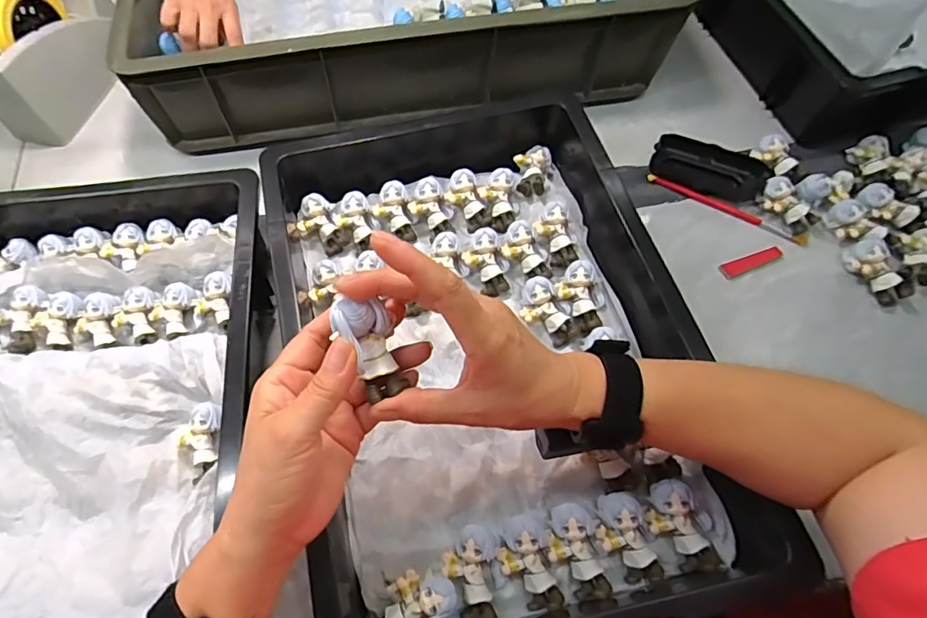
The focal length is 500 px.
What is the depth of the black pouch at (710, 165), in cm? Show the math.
Endpoints: (653, 151), (764, 187)
Actual size ~ 12.5 cm
Apparent size = sqrt((764 - 653)**2 + (187 - 151)**2) = 117 px
Distance from the camera = focal length * actual size / apparent size = 500 * 12.5 / 117 = 53.4 cm
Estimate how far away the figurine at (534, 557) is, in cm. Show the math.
Endpoints: (518, 515), (546, 611)
Actual size ~ 7.1 cm
Apparent size = sqrt((546 - 518)**2 + (611 - 515)**2) = 100 px
Distance from the camera = focal length * actual size / apparent size = 500 * 7.1 / 100 = 35.5 cm
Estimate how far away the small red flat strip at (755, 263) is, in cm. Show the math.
Endpoints: (721, 274), (782, 252)
Actual size ~ 6.4 cm
Apparent size = sqrt((782 - 721)**2 + (274 - 252)**2) = 65 px
Distance from the camera = focal length * actual size / apparent size = 500 * 6.4 / 65 = 49.2 cm
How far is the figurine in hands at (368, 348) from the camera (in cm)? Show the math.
Endpoints: (340, 295), (387, 398)
Actual size ~ 6.4 cm
Apparent size = sqrt((387 - 340)**2 + (398 - 295)**2) = 113 px
Distance from the camera = focal length * actual size / apparent size = 500 * 6.4 / 113 = 28.3 cm
